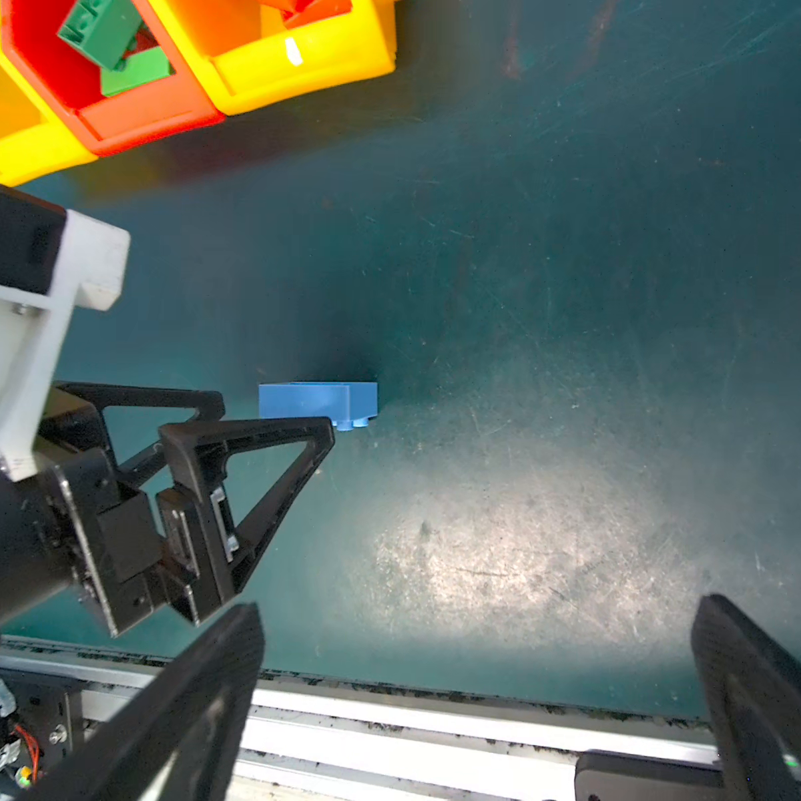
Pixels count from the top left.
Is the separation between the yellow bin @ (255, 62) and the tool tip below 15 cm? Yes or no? No
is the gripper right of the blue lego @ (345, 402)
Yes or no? Yes
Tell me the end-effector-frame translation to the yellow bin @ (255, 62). In the end effector's own frame, reaching the yellow bin @ (255, 62) takes a move of 109 mm to the left, 120 mm up and 236 mm forward.
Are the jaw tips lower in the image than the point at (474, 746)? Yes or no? No.
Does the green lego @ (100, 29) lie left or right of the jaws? The green lego @ (100, 29) is positioned to the gripper's left.
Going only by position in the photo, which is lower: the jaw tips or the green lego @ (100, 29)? The jaw tips are lower in the photo.
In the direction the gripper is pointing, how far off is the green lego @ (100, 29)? Moving straight along its axis, the tool tip reaches the level of the green lego @ (100, 29) after 285 mm.
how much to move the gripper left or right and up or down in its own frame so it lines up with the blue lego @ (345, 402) To center the blue lego @ (345, 402) on the tool axis, the gripper moves 59 mm to the left and 35 mm down.
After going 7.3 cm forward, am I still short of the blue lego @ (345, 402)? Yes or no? Yes
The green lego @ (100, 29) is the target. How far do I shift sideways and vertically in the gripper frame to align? To line the gripper up with the green lego @ (100, 29) in its own frame, it should move 222 mm to the left and 142 mm up.
